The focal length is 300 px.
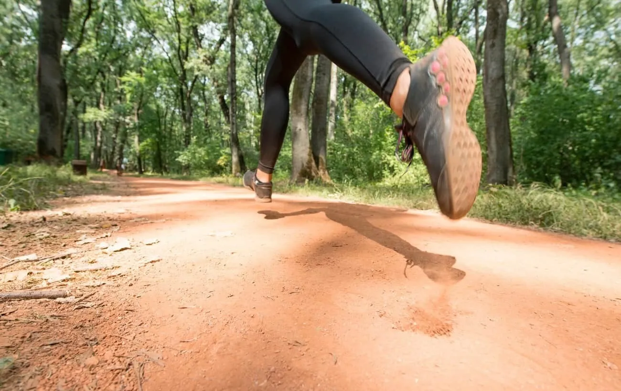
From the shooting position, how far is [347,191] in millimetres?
4680

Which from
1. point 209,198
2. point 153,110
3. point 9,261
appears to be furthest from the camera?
point 153,110

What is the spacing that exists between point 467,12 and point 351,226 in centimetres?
1769

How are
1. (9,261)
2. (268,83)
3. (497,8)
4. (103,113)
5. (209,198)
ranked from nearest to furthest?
(9,261) < (268,83) < (209,198) < (497,8) < (103,113)

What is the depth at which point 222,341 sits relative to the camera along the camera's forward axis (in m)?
0.71

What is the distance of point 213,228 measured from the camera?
6.22 ft

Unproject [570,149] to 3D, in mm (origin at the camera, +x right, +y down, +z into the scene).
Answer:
(4487, -801, 5234)

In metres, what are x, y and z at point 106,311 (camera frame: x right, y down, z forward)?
(-0.54, 0.31, 0.80)

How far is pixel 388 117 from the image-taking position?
920cm

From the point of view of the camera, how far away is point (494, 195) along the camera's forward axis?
10.8 ft

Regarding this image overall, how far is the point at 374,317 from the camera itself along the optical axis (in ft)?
2.77

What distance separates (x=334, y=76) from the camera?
1409cm

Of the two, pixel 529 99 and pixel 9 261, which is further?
pixel 529 99

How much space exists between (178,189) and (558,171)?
7.02 meters

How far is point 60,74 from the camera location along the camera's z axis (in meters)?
7.17

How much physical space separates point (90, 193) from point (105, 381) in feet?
15.4

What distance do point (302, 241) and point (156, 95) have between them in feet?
94.1

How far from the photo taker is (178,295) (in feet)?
3.06

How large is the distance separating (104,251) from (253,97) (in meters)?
31.4

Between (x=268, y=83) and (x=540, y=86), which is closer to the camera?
(x=268, y=83)

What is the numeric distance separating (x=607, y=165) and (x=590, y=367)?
19.7ft

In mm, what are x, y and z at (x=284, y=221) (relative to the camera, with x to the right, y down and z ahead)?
(-181, 183, 2150)

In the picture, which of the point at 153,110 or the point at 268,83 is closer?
the point at 268,83
